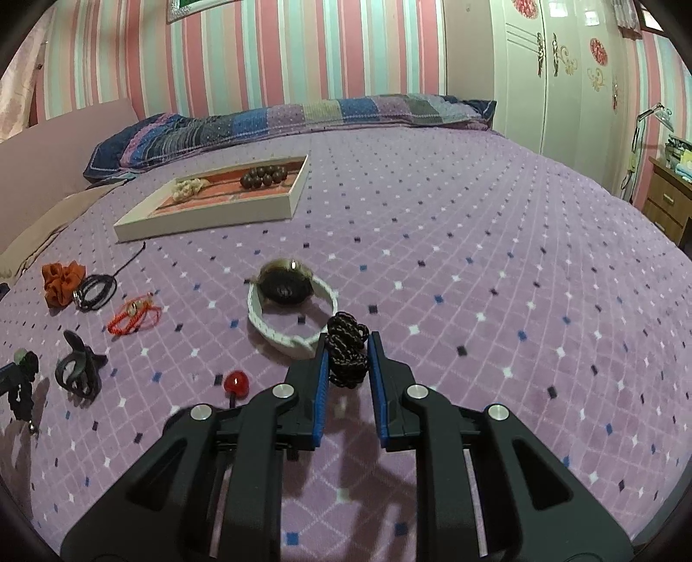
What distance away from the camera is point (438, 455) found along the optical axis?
0.05 meters

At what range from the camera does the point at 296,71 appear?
1.35m

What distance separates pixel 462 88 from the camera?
50.05 inches

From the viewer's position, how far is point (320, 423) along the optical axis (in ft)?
0.22

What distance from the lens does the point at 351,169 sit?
1.698 ft

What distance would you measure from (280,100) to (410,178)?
150.6cm

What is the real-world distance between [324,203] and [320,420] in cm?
34.5

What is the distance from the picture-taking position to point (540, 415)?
11.2cm

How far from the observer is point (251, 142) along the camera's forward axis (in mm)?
981

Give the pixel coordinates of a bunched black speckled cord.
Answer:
(346, 349)

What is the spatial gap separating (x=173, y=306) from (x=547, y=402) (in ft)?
1.00

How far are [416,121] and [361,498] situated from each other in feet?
4.34

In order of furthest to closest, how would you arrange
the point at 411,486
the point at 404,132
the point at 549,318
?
the point at 404,132 > the point at 549,318 > the point at 411,486

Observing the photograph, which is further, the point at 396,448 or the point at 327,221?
the point at 327,221

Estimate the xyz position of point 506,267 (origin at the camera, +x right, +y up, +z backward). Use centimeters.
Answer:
(15.9, 0.7, -22.9)

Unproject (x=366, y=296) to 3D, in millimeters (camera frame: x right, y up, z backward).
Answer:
(17, -17, -211)

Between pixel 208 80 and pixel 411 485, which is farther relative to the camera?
pixel 208 80

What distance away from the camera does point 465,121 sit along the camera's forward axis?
1088mm
